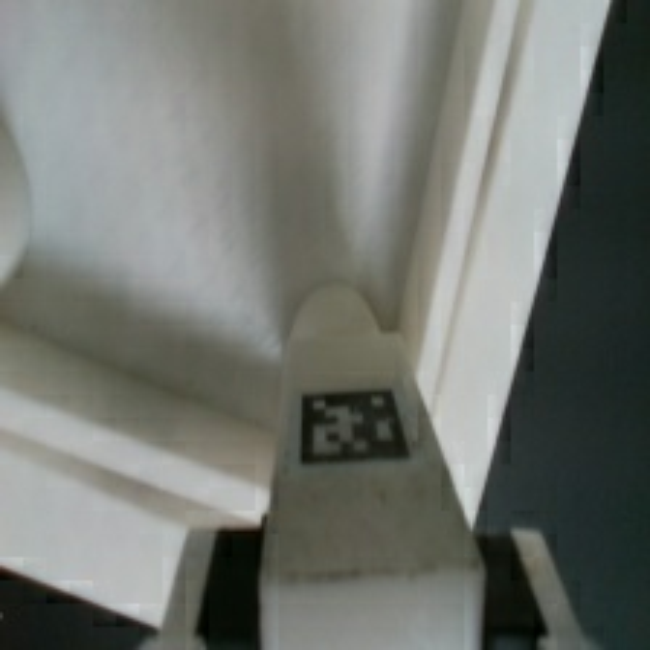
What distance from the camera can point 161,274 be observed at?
14.7cm

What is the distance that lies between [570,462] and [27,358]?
0.188 m

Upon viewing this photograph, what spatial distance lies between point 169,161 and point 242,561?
0.294 feet

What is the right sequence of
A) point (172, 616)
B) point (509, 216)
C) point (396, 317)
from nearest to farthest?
point (172, 616) < point (509, 216) < point (396, 317)

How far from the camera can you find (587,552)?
184 mm

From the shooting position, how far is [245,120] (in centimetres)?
14.3

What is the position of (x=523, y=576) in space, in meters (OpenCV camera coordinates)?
(0.032, 0.024, 0.076)

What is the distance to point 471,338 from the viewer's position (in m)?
0.133

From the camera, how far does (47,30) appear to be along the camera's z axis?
133 millimetres

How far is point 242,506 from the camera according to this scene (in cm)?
13.4

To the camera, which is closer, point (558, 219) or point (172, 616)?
point (172, 616)

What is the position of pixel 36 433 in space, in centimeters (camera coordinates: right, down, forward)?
(-8.1, 1.8, 12.7)

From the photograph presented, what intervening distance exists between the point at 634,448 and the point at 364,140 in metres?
0.127

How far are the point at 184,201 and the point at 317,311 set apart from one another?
0.152 feet

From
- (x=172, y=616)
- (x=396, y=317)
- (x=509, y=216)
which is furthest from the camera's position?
(x=396, y=317)

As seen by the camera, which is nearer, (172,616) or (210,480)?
(172,616)

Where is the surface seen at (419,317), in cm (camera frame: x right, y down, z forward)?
(2.7, 0.0, 13.8)

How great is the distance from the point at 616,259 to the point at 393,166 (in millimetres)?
85

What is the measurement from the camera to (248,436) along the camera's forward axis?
15.0cm

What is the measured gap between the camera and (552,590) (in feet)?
0.245

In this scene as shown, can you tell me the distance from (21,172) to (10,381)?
0.036 meters

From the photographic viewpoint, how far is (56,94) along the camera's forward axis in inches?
5.35
